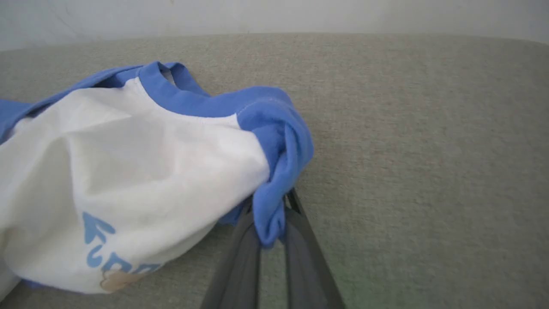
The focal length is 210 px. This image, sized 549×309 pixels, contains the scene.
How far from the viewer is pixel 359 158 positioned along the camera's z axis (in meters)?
0.147

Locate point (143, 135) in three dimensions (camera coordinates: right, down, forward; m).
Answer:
(-0.079, -0.011, 0.129)

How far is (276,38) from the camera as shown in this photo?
24.2 cm

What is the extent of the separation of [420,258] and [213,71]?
22.2 cm

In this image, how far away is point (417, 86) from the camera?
0.597ft

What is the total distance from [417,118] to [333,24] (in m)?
0.252

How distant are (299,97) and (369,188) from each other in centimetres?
9.2

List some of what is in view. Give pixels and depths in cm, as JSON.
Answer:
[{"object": "garment", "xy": [128, 142], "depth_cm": 12.1}]

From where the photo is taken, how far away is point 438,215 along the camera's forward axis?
0.125m

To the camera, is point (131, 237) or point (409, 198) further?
point (409, 198)

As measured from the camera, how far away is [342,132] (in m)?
0.160

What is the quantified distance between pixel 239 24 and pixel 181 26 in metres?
0.112

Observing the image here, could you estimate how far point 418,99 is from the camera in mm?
174

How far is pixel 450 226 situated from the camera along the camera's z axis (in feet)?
0.400

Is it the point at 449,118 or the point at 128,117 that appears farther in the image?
the point at 449,118

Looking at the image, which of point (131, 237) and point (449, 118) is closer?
point (131, 237)

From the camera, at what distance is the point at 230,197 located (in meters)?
0.093

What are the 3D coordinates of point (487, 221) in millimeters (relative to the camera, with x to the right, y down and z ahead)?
(130, 41, 122)
